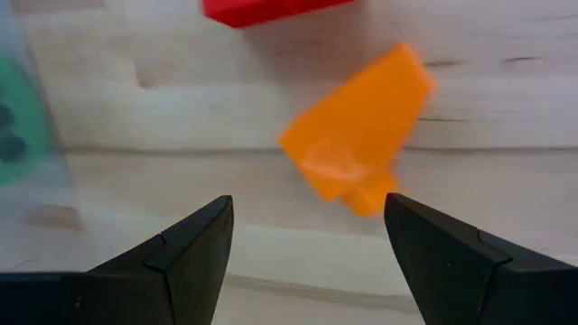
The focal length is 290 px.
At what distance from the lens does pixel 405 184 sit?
0.505ft

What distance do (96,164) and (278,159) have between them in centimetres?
13.5

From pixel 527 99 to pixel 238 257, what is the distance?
0.602 ft

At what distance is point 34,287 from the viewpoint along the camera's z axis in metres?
0.034

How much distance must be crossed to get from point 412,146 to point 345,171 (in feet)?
0.143

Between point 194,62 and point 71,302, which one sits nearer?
point 71,302

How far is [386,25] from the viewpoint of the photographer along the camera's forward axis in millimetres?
129

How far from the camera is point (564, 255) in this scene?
5.77 inches

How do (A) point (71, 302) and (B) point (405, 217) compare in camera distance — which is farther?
(B) point (405, 217)

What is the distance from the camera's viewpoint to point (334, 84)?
144 millimetres

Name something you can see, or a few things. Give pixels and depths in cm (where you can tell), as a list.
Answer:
- orange block (357,135): 11.9 cm
- red block (261,9)

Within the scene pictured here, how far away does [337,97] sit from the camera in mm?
116

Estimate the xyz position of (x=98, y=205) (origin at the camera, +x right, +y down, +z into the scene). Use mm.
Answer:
(-142, 34, 219)

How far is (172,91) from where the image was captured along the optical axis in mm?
168

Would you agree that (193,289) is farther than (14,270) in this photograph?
No

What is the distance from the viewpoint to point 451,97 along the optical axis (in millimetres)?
133

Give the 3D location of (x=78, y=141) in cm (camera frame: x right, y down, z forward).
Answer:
(-14.5, -1.3, 20.1)

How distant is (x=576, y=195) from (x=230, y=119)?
0.173 meters
